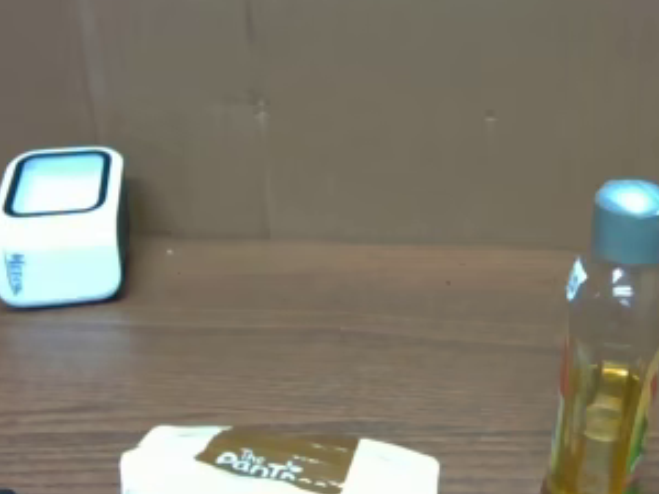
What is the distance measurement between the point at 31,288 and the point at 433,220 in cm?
32.2

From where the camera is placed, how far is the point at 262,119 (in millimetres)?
616

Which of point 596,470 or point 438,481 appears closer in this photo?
point 596,470

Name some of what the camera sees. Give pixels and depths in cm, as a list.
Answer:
- bottle (613, 394): 27.6 cm

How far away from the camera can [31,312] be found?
54.7cm

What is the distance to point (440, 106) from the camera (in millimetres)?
582

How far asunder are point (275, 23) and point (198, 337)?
10.14 inches

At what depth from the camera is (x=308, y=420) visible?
0.409 m

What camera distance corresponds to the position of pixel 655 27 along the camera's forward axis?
1.720ft

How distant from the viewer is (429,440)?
0.387m

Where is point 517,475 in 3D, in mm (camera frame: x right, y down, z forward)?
(97, 118, 357)

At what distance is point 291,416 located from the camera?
1.361 ft

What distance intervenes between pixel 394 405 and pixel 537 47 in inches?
12.12

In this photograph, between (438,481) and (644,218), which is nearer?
(644,218)

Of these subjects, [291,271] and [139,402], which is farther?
[291,271]

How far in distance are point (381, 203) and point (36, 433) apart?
0.330 metres

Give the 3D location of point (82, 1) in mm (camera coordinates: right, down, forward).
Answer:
(-198, -199, 607)

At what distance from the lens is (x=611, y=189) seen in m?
0.268
